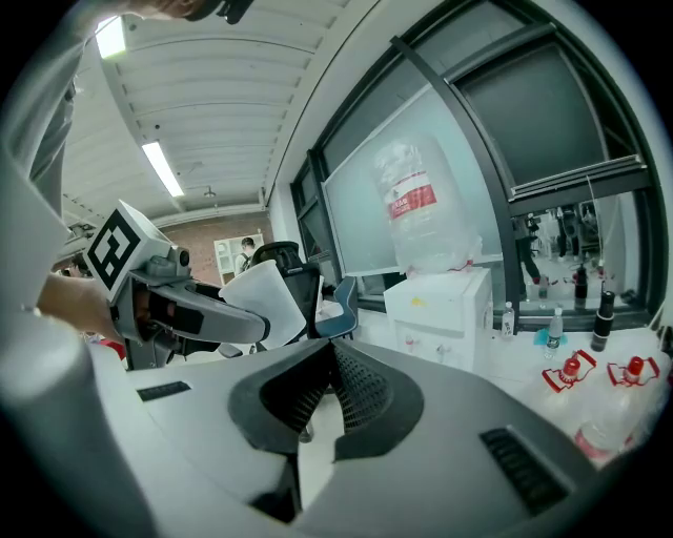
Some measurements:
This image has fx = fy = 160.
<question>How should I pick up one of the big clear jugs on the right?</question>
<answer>Grip it by the red handle at the top and keep it upright as you lift.</answer>
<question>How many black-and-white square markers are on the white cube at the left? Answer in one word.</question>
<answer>One</answer>
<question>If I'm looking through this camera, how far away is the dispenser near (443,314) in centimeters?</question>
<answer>About 35.8cm</answer>
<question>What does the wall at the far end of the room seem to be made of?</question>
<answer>Reddish-brown brick</answer>
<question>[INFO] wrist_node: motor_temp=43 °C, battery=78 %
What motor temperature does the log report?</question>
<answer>The log reports a motor temperature of 43 °C.</answer>
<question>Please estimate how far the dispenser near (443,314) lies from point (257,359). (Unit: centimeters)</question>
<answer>About 44.2cm</answer>
